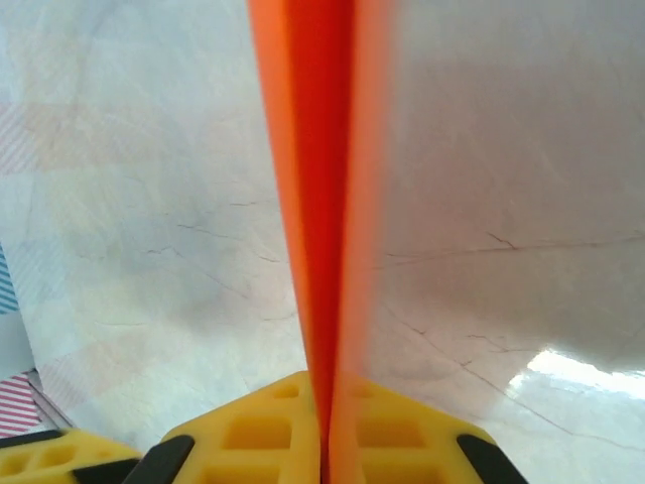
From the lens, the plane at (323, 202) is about 13.5 cm away.
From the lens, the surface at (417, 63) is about 10.3 cm away.
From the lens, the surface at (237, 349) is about 19.1 cm away.
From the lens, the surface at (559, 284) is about 9.4 cm away.
